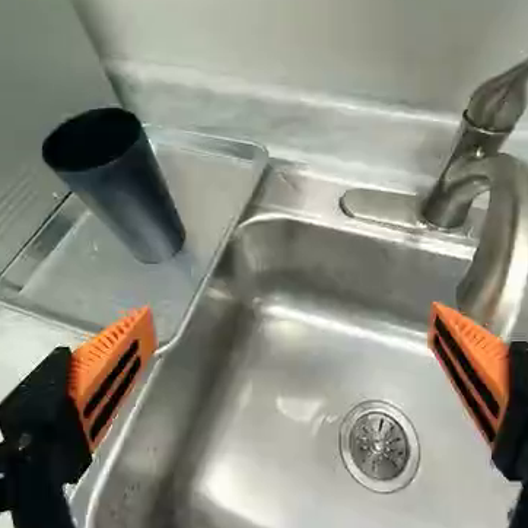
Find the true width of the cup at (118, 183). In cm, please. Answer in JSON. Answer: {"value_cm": 8.1}
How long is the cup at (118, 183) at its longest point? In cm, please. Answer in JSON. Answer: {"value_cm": 17.6}
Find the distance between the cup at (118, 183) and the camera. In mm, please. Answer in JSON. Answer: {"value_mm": 314}
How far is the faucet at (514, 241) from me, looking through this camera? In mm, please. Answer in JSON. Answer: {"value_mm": 204}
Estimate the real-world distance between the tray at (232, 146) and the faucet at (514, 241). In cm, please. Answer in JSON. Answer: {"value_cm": 41.4}
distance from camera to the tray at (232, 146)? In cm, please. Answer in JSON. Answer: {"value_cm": 52.8}
